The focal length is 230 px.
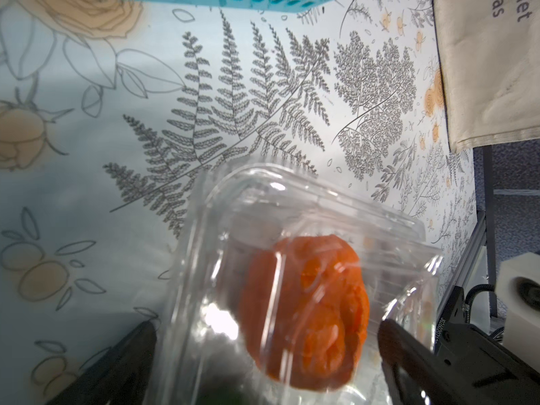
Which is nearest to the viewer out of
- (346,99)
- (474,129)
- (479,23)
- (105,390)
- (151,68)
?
(105,390)

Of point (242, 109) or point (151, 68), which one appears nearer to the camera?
point (151, 68)

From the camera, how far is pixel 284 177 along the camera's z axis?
13.7 centimetres

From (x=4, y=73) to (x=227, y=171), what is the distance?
0.260 feet

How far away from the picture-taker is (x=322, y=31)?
6.02 inches

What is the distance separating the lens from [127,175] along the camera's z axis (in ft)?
0.29

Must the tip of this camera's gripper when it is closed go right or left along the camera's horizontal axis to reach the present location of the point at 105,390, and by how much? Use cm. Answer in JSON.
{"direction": "left", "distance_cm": 4.7}

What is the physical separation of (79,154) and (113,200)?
0.02 meters

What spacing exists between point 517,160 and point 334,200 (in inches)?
19.03

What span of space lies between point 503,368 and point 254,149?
0.706ft

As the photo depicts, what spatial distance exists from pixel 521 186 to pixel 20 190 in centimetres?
66.2

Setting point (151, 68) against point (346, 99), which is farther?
point (346, 99)

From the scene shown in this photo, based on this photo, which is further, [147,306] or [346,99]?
[346,99]

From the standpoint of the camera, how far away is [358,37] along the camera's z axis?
0.589 ft

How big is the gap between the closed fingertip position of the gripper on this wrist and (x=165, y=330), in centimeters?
4.3

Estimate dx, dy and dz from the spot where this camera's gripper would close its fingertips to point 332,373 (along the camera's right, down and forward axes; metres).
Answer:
(0.029, 0.017, 0.002)

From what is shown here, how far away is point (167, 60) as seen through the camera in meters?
0.09

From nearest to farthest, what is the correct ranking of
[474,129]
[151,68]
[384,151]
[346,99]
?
1. [151,68]
2. [346,99]
3. [384,151]
4. [474,129]

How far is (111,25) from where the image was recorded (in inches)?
3.22

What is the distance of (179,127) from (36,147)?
4.7 cm

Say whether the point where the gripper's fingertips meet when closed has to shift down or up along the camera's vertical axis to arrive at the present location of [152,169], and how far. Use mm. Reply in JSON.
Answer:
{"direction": "up", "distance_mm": 63}

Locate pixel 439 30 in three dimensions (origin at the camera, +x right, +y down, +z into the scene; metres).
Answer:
(0.203, -0.193, 0.277)

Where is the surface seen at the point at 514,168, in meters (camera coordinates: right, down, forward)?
(0.454, -0.059, 0.435)

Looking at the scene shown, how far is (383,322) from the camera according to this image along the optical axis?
89 mm

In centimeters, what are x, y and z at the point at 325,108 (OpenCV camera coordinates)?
(3.8, -6.1, 15.8)

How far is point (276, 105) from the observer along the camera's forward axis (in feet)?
0.43

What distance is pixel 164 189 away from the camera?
0.10 m
